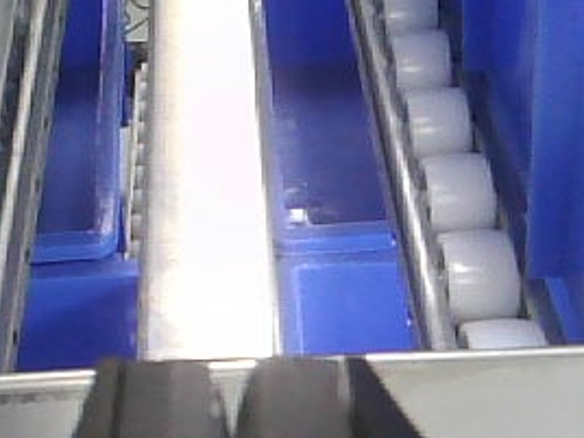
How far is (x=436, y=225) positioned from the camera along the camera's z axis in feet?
1.219

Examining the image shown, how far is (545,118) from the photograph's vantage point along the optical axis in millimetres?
304

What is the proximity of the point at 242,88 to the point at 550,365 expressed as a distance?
0.460ft

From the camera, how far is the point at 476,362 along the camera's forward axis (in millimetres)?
299

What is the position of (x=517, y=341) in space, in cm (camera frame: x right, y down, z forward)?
(6.6, 3.6, 32.8)

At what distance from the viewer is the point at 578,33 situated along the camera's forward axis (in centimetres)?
27.0

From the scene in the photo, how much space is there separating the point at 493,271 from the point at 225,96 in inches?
4.20

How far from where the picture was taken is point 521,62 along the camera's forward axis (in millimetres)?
332

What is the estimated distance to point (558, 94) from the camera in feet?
0.963

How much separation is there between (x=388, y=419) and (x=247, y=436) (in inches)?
0.50

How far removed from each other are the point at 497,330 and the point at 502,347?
0.013 meters

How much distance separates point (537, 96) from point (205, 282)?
0.357ft

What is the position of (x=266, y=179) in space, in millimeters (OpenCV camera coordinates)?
(-8, -13, 344)

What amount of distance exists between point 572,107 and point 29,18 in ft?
0.768

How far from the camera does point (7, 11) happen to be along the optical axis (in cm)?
42.7

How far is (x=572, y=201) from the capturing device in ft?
1.017

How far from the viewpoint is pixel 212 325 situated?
11.97 inches

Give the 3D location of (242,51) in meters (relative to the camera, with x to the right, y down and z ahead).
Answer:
(-0.018, -0.061, 0.388)
